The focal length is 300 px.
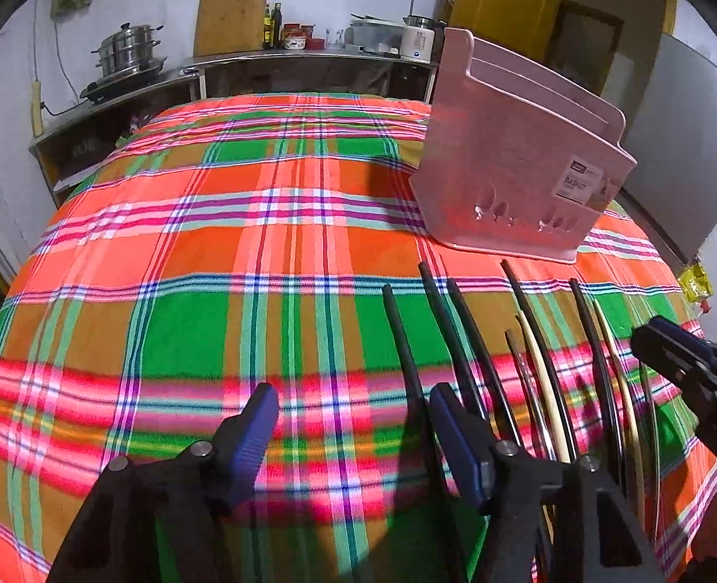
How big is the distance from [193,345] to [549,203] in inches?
9.09

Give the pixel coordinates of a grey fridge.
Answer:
(693, 161)

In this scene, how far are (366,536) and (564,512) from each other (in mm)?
71

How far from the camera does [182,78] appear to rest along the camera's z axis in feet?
2.383

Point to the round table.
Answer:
[161, 260]

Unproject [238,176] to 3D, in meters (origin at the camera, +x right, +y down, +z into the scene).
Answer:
(-0.093, -0.091, 0.212)

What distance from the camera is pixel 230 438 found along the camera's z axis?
0.076 m

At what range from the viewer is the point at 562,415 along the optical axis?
124 millimetres

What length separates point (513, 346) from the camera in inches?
5.86

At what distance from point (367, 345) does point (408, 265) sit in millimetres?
59

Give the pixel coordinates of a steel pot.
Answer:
(128, 53)

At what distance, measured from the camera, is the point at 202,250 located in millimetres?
159

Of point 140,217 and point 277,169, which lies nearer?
point 140,217

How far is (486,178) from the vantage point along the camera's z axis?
0.531ft

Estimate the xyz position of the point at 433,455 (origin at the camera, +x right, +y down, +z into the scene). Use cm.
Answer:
(3.2, 6.8, 11.0)

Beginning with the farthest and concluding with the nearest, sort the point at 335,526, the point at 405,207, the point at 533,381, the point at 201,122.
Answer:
1. the point at 201,122
2. the point at 405,207
3. the point at 533,381
4. the point at 335,526

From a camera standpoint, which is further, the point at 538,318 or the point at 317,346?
the point at 538,318

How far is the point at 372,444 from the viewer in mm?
111

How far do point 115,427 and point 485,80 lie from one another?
276 mm

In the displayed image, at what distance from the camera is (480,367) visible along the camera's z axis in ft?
0.460
